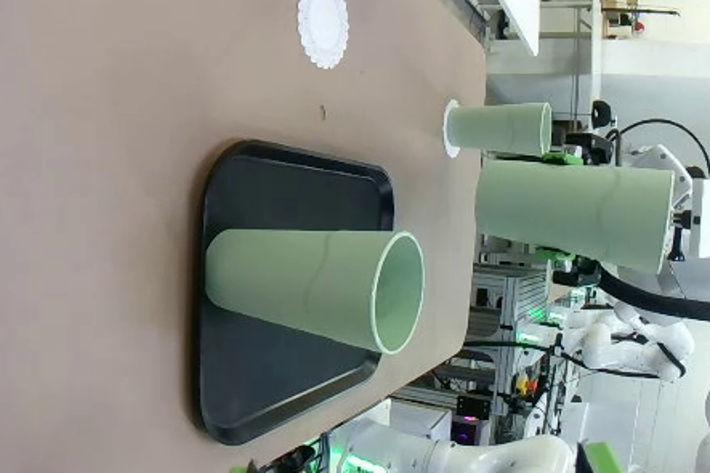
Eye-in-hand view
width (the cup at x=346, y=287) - 7.1 cm
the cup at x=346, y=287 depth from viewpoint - 37.3 cm
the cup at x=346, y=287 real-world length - 17.0 cm
